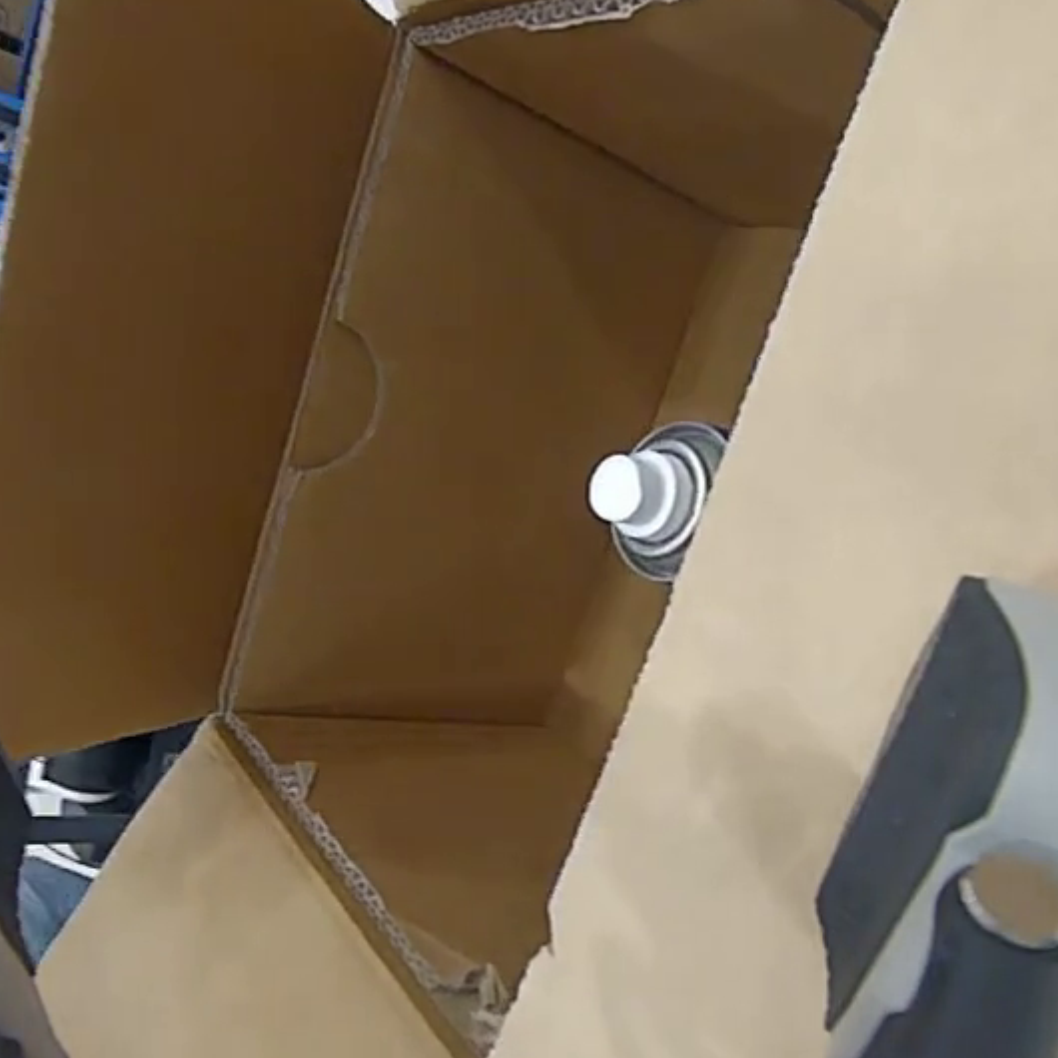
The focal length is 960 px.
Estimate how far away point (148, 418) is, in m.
0.285
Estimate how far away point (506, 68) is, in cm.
27.9
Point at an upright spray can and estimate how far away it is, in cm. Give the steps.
Pixel: (635, 490)
Edge pixels: (622, 558), (671, 425)
Apparent size = √((671 - 622)² + (558 - 425)²) = 142 px
True size ≈ 3.6 cm
Depth = focal length · true size / apparent size = 960 · 3.6 / 142 = 24.3 cm
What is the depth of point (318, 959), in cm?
24.5
